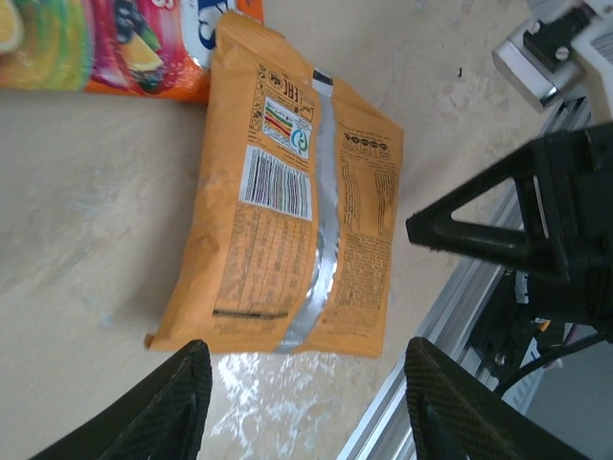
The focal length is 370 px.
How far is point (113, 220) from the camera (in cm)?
19.1
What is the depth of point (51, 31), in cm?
16.1
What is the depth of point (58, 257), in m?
0.177
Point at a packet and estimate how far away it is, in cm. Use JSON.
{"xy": [285, 267], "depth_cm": 19.3}
